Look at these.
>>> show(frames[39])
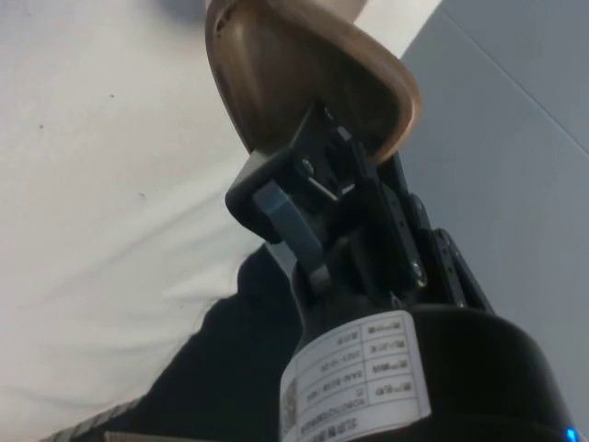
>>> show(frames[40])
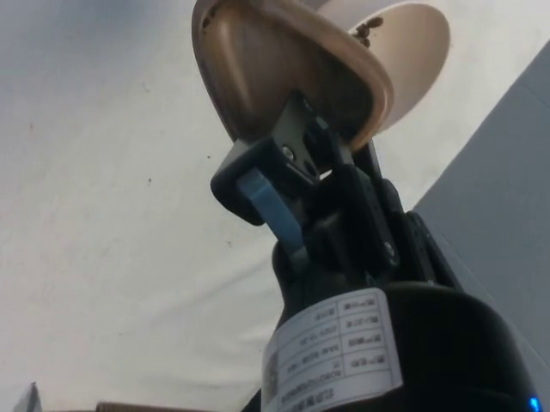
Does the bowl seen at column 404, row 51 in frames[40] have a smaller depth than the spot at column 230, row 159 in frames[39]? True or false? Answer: true
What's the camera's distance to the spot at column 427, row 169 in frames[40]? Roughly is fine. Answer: 0.61 m
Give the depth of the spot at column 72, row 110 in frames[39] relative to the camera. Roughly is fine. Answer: 0.37 m
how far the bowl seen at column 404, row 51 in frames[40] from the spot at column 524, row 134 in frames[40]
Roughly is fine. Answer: 0.64 m
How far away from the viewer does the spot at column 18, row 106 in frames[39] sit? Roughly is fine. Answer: 0.34 m
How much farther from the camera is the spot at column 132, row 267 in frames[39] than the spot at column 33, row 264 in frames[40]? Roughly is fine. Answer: 0.19 m
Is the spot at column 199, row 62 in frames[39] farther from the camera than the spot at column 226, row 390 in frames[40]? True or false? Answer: false
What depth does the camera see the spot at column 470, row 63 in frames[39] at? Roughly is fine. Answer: 1.02 m
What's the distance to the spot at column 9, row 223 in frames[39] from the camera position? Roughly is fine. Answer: 0.42 m
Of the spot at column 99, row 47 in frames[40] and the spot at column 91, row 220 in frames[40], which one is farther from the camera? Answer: the spot at column 91, row 220 in frames[40]
